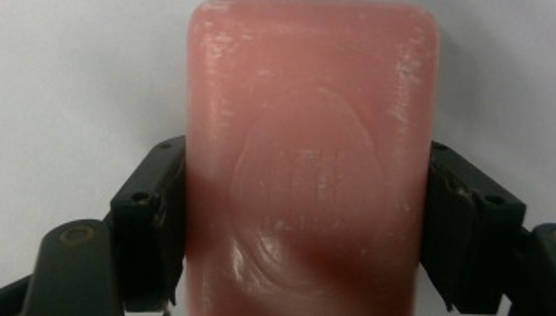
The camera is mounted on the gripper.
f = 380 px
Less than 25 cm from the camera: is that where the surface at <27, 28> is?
yes
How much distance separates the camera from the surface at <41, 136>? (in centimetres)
11
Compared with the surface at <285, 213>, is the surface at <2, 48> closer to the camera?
no
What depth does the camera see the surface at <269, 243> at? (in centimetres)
7
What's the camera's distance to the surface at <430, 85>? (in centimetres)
7
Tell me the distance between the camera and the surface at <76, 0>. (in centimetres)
10
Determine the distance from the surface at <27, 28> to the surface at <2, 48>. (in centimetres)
1
